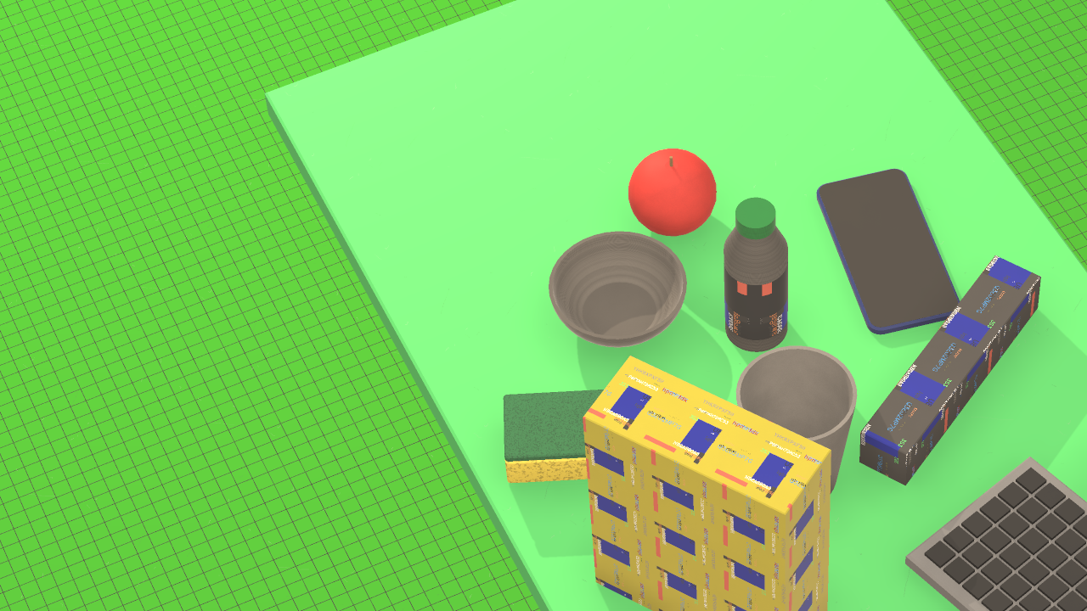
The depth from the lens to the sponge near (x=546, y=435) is 7.8 feet.
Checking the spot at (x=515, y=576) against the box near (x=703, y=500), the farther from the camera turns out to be the spot at (x=515, y=576).
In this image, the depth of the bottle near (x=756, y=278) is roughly 7.8 feet.
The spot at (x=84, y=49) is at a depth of 12.4 feet.
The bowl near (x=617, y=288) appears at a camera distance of 8.2 feet.
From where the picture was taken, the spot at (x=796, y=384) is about 7.7 feet away.
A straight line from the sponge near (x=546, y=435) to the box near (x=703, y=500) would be 0.8 feet long.
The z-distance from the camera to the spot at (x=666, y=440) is 7.1 feet.
